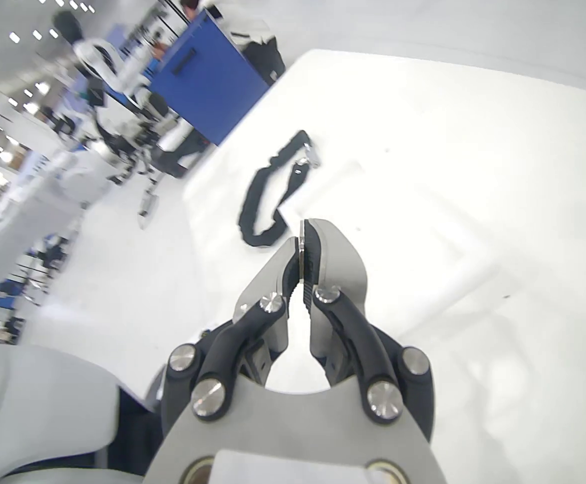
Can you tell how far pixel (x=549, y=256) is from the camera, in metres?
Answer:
0.210 metres
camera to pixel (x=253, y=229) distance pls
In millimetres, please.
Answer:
473 millimetres
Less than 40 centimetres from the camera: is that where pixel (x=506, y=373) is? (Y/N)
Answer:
Y
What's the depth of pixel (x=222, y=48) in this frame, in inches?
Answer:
42.9 inches
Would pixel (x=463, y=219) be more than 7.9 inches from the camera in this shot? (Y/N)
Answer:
Y
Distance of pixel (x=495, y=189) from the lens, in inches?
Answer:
10.2 inches
